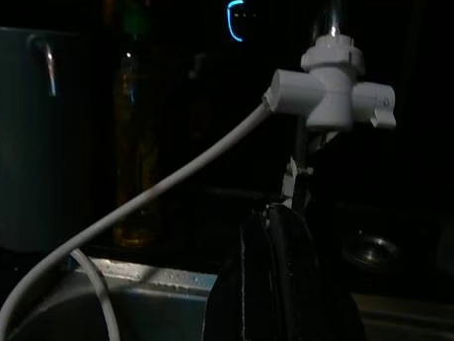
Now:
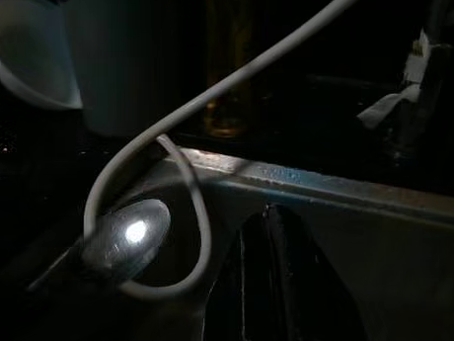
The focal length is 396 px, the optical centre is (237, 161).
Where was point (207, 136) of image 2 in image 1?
[118, 247]
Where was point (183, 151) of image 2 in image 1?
[94, 262]
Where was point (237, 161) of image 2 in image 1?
[145, 269]
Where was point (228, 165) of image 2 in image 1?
[137, 273]
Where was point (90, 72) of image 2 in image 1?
[5, 193]
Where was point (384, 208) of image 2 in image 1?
hidden
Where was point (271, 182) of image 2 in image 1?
[177, 286]
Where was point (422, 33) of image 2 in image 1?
[292, 159]
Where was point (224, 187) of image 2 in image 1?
[133, 294]
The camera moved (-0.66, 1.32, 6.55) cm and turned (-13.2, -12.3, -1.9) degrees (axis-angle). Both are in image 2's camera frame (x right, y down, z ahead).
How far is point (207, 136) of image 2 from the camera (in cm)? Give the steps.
In image 1: (118, 247)
Lens distortion: small
With the camera's turn undone = (118, 247) rotated by (13.2, 12.3, 1.9) degrees = (207, 150)
Parallax in y = 150 - 136 = 14 px
Pixels from centre = 150 - 161 = -11 px
Depth = (focal length * move down - pixels from centre * move ahead) / parallax = (396 * 1.32 - (-11) * 6.55) / 14 = (522.72 - (-72.05)) / 14 = 594.77 / 14 = 42.5 cm
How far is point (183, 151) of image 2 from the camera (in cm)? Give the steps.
In image 1: (94, 262)
Lens distortion: small
With the camera's turn undone = (94, 262) rotated by (13.2, 12.3, 1.9) degrees = (186, 163)
Parallax in y = 163 - 151 = 12 px
Pixels from centre = 163 - 161 = 2 px
Depth = (focal length * move down - pixels from centre * move ahead) / parallax = (396 * 1.32 - 2 * 6.55) / 12 = (522.72 - 13.1) / 12 = 509.62 / 12 = 42.5 cm
